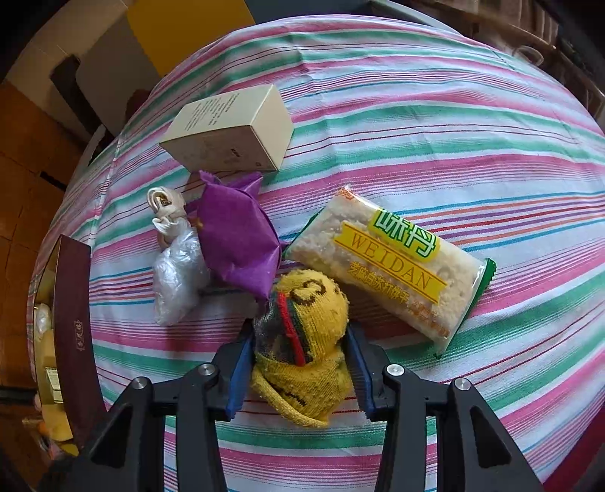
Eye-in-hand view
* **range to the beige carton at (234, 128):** 13.6 cm.
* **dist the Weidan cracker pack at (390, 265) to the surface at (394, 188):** 6.7 cm.
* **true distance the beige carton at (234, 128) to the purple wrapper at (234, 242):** 8.2 cm.
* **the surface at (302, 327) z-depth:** 8.8 cm.
